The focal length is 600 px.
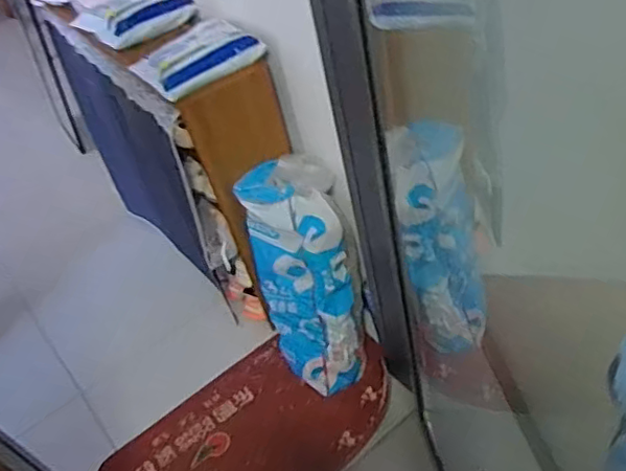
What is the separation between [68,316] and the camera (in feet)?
6.823

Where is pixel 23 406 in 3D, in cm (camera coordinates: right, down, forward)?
(-80.2, 48.2, 181.8)

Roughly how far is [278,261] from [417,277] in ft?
1.155

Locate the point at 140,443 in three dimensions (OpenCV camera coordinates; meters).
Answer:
(-0.453, 0.555, 1.681)

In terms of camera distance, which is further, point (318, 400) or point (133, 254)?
point (133, 254)

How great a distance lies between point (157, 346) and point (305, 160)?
3.200 ft

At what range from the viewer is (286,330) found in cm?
169.7

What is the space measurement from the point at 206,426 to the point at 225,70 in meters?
0.939

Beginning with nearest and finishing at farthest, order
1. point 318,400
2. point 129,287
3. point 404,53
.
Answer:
point 404,53 → point 318,400 → point 129,287

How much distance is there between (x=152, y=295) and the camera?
2.236 meters

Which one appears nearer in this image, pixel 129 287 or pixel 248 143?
pixel 248 143

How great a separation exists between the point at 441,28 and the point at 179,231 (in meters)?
1.281

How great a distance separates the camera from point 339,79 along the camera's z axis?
107.6cm

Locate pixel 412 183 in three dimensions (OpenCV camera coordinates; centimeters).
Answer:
(24.5, -12.7, 147.0)

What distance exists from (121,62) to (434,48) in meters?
0.810

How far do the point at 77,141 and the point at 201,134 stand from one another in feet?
4.528

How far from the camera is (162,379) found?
2138 mm

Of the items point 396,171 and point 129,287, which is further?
point 129,287

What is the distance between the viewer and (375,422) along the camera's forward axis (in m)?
1.587

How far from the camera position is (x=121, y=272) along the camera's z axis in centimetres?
221.4

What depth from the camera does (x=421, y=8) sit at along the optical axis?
1.295 m

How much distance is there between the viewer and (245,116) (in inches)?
59.00

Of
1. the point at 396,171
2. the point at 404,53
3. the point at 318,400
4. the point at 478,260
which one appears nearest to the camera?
the point at 404,53
